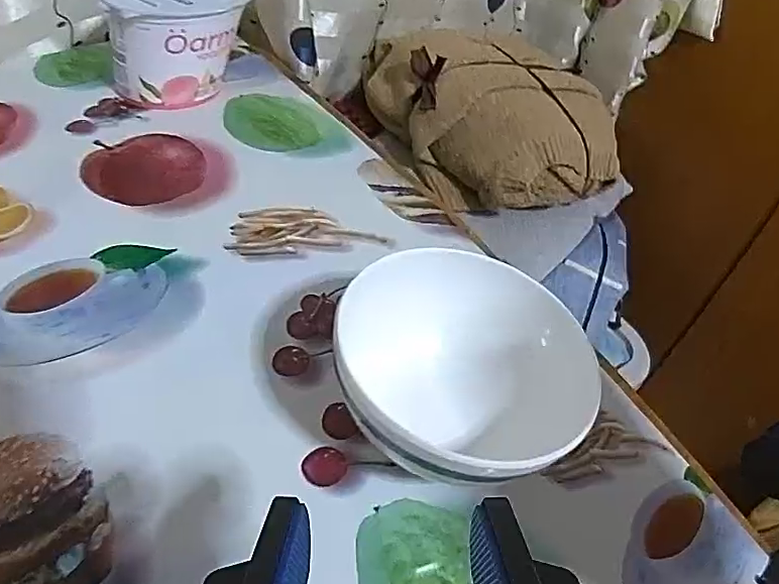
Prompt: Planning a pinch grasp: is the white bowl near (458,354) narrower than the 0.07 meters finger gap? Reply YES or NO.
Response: NO

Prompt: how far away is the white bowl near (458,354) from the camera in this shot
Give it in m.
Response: approx. 0.297 meters

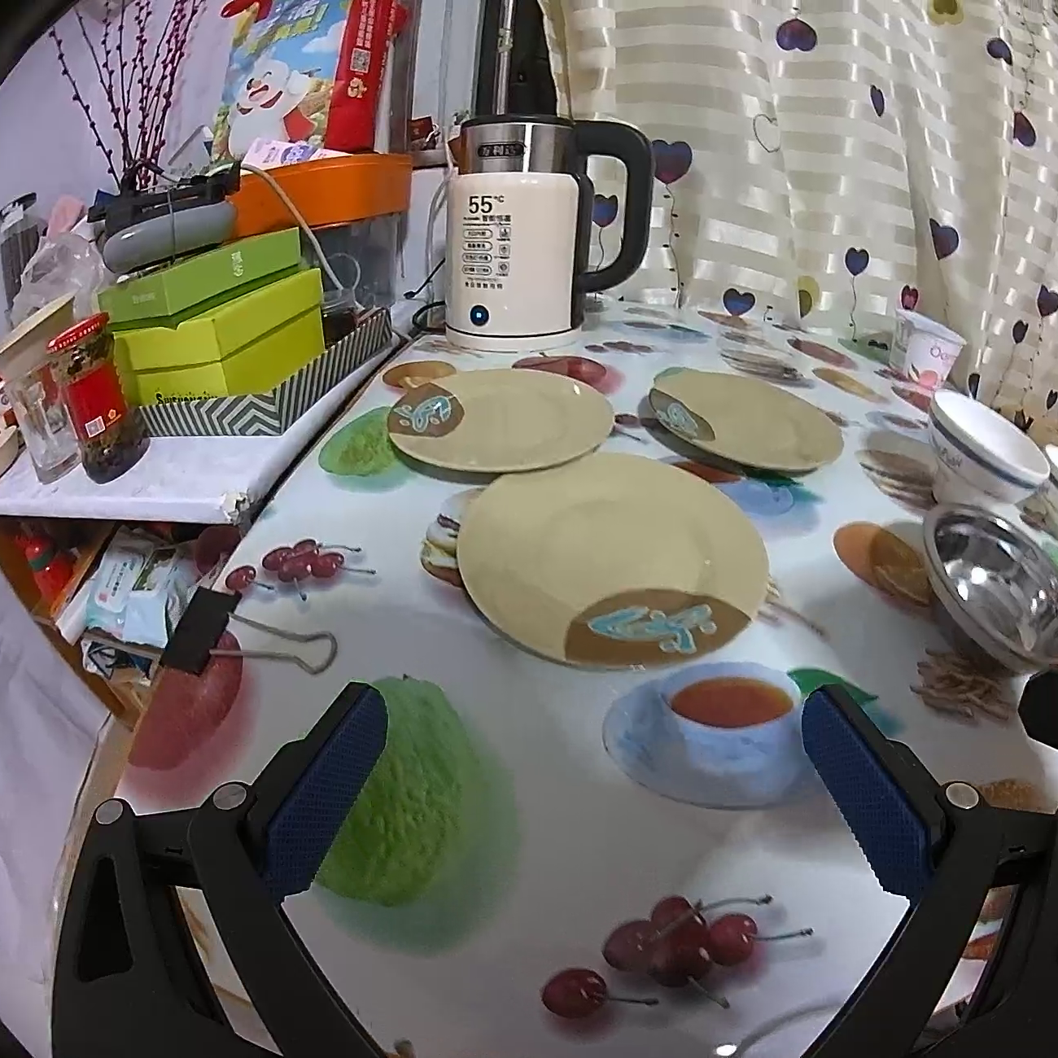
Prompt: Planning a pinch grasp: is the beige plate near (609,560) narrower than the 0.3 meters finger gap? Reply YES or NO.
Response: YES

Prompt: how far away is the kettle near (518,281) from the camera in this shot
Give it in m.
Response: approx. 0.412 meters

